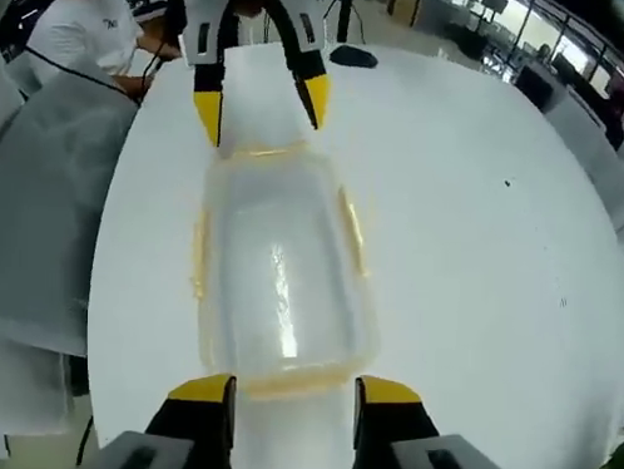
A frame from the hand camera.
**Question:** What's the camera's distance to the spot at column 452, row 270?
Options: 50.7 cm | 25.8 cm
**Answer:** 25.8 cm

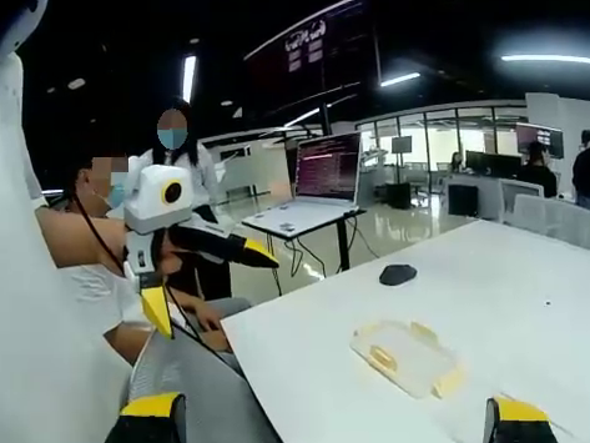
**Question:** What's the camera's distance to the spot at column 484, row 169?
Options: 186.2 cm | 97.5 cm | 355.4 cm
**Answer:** 355.4 cm

